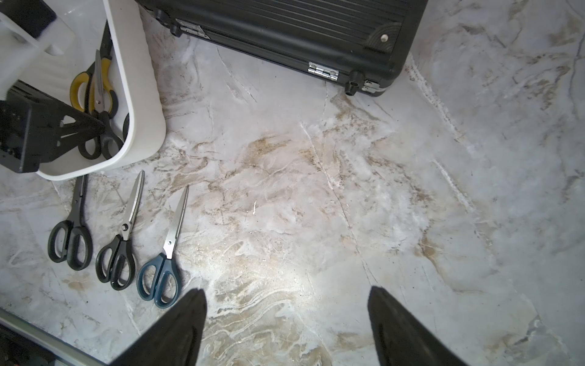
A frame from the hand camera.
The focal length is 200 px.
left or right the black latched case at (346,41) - Right
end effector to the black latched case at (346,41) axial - 15.5 cm
